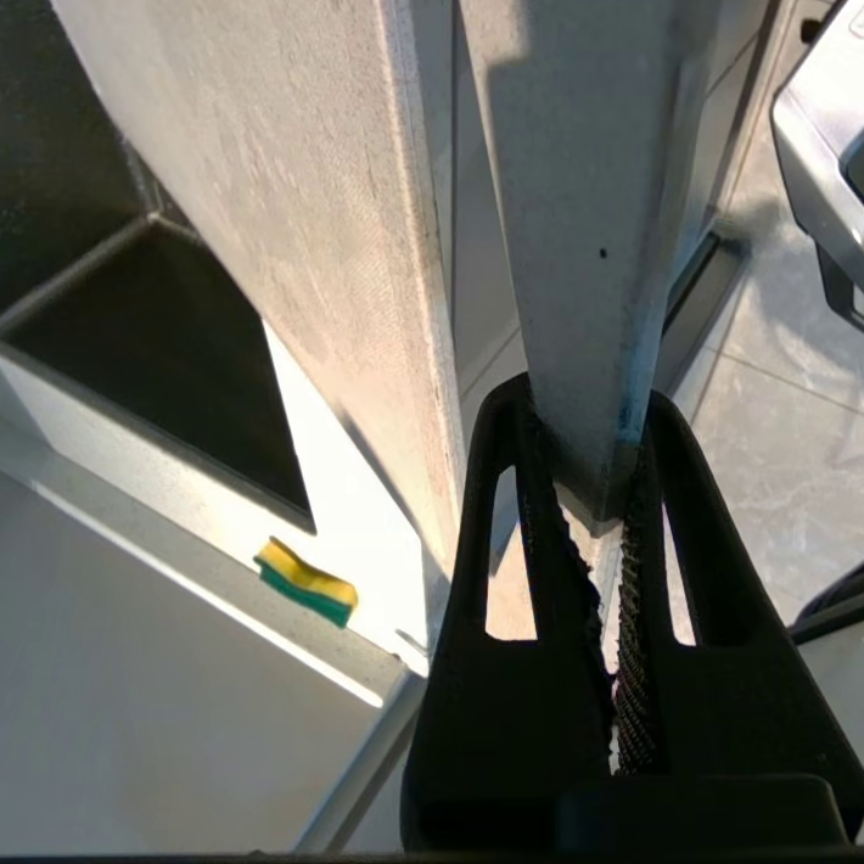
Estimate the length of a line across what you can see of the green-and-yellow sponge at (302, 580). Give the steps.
Actual size ≈ 9.9 cm
Endpoints: (258, 554), (352, 610)
Size in the image = √((352 − 258)² + (610 − 554)²) = 109 px
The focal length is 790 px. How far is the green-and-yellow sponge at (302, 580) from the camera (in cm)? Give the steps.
Depth = focal length × actual size / size in the image = 790 × 9.9 / 109 = 71.8 cm
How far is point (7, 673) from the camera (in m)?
0.764
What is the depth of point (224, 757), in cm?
73.4
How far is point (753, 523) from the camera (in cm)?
183.8
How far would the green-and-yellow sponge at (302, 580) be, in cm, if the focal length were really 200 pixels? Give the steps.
Depth = focal length × actual size / size in the image = 200 × 9.9 / 109 = 18.2 cm
